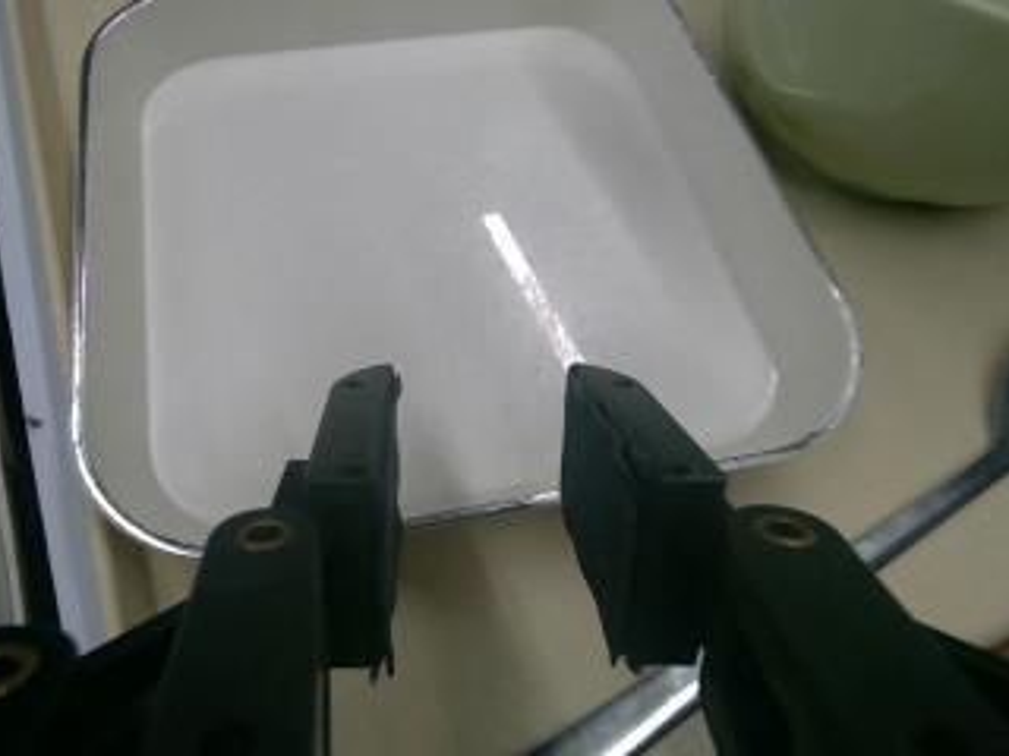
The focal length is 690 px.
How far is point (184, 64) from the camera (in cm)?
18.9
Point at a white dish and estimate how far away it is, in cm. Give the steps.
Location: (443, 187)
Edge pixels: (80, 277), (827, 277)
Span in the image = 827 − 80 = 747 px
Physical span ≈ 17.3 cm
Depth = focal length × physical span / span in the image = 690 × 17.3 / 747 = 16.0 cm
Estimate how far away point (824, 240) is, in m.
0.17
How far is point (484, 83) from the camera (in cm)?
18.9
